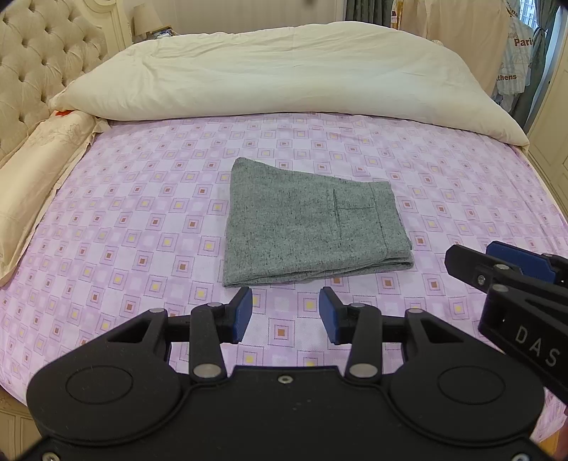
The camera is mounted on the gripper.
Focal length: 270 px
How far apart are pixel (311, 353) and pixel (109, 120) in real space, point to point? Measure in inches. 40.5 inches
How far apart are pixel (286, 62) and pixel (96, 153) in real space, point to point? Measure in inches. 28.7 inches
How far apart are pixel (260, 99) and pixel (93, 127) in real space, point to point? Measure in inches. 24.9 inches
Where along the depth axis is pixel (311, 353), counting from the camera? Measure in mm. 335 millimeters
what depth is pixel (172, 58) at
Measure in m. 0.933 meters
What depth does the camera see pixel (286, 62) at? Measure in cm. 83.5 centimeters
